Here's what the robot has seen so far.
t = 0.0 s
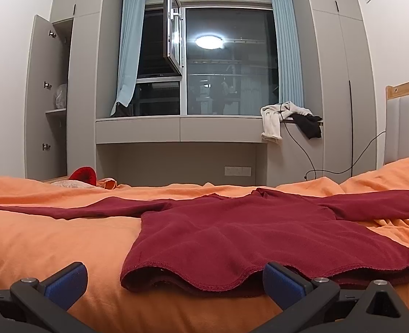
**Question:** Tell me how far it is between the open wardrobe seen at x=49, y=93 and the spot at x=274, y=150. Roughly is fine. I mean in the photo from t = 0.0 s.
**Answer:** 2.1 meters

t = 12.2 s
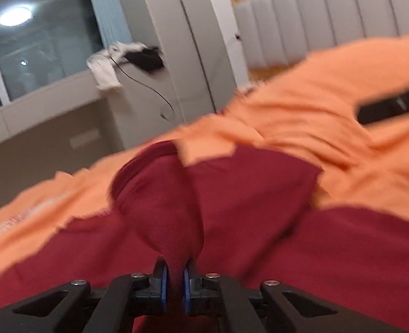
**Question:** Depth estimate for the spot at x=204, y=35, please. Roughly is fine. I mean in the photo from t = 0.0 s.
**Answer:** 2.9 meters

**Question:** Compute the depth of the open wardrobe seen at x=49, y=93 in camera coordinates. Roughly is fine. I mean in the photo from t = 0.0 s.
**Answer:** 2.2 meters

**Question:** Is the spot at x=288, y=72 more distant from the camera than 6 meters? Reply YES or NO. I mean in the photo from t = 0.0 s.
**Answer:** NO

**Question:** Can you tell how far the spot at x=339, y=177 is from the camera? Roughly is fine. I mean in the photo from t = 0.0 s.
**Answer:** 2.1 meters

